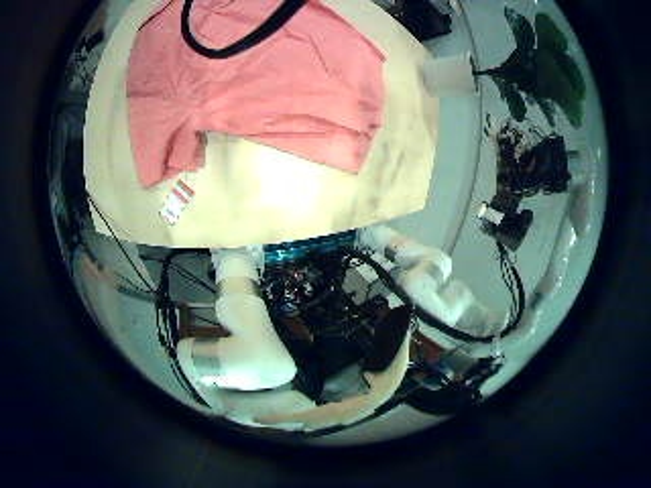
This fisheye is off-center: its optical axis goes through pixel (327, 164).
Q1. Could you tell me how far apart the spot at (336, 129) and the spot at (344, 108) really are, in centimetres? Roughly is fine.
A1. 5 centimetres or so.

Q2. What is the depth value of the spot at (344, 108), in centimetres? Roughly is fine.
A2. 34 centimetres, roughly.

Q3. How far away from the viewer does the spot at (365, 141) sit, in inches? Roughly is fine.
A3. Estimated at 16 inches.

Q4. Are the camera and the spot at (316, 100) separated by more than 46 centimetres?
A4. no

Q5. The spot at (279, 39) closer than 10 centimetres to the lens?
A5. no

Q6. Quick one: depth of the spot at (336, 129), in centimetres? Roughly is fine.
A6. Somewhere near 34 centimetres.

